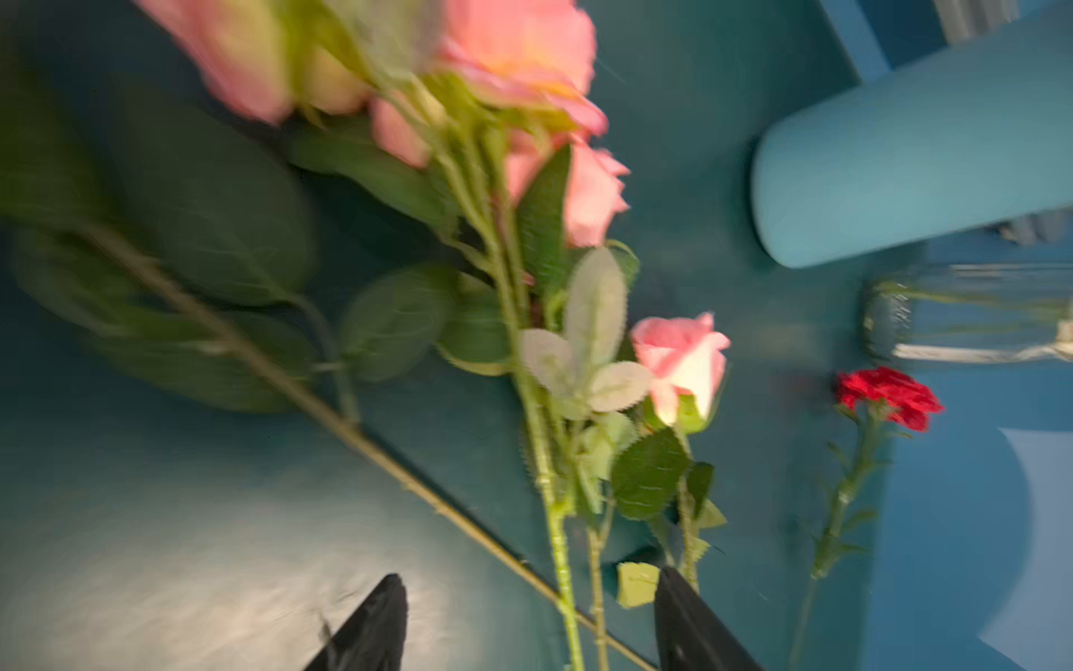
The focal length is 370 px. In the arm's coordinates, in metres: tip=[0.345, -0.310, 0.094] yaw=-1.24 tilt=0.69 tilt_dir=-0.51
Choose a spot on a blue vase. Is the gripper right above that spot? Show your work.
Blue vase: at (936, 152)
Spot straight below the gripper: (436, 484)
Error right in the image ≈ 0.217 m
Error up in the image ≈ 0.142 m
Image right, in the arm's axes = (cos(yaw), sin(yaw)) = (cos(-1.24), sin(-1.24)) = (0.325, -0.946)
Image up, in the arm's axes = (-sin(yaw), cos(yaw)) = (0.946, 0.325)
Move = error right * image right + error up * image up = 0.217 * (0.325, -0.946) + 0.142 * (0.946, 0.325) = (0.205, -0.159) m
Goal = tip + move = (0.345, -0.310) + (0.205, -0.159) = (0.550, -0.469) m
Distance to move = sqrt(0.205^2 + (-0.159)^2) = 0.259 m
Lined up (within 0.02 m)? 0.259 >= 0.02, so no
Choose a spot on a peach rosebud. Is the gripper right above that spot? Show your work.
Peach rosebud: at (520, 47)
Spot straight below the gripper: (436, 484)
Error right in the image ≈ 0.005 m
Error up in the image ≈ 0.132 m
Image right, in the arm's axes = (cos(yaw), sin(yaw)) = (cos(-1.24), sin(-1.24)) = (0.325, -0.946)
Image up, in the arm's axes = (-sin(yaw), cos(yaw)) = (0.946, 0.325)
Move = error right * image right + error up * image up = 0.005 * (0.325, -0.946) + 0.132 * (0.946, 0.325) = (0.126, 0.038) m
Goal = tip + move = (0.345, -0.310) + (0.126, 0.038) = (0.471, -0.272) m
Distance to move = sqrt(0.126^2 + 0.038^2) = 0.132 m
Lined up (within 0.02 m)? 0.132 >= 0.02, so no
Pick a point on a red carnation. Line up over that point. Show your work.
Red carnation: at (888, 385)
Spot straight below the gripper: (436, 484)
Error right in the image ≈ 0.364 m
Error up in the image ≈ 0.025 m
Image right, in the arm's axes = (cos(yaw), sin(yaw)) = (cos(-1.24), sin(-1.24)) = (0.325, -0.946)
Image up, in the arm's axes = (-sin(yaw), cos(yaw)) = (0.946, 0.325)
Move = error right * image right + error up * image up = 0.364 * (0.325, -0.946) + 0.025 * (0.946, 0.325) = (0.142, -0.336) m
Goal = tip + move = (0.345, -0.310) + (0.142, -0.336) = (0.487, -0.646) m
Distance to move = sqrt(0.142^2 + (-0.336)^2) = 0.365 m
Lined up before the move (within 0.02 m)? 0.365 >= 0.02, so no
